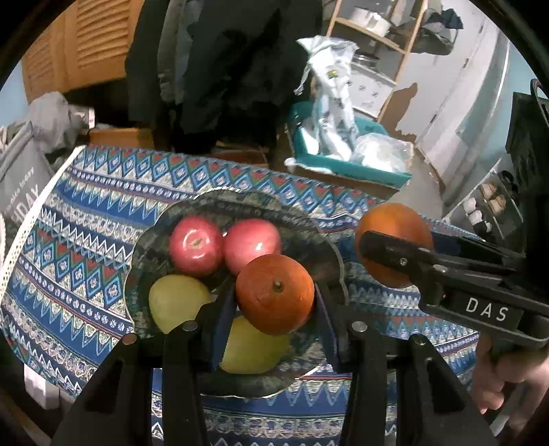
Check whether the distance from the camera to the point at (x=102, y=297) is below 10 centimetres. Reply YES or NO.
NO
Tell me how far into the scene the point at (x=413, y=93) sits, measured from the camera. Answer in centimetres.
Around 111.8 centimetres.
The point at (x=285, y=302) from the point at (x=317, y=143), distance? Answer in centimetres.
Around 52.1 centimetres.
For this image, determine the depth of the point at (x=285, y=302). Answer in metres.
Its depth is about 0.098 metres.
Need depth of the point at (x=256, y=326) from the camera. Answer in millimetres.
Somewhere near 105 millimetres.
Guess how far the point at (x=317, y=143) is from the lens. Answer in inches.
The depth is 20.8 inches.
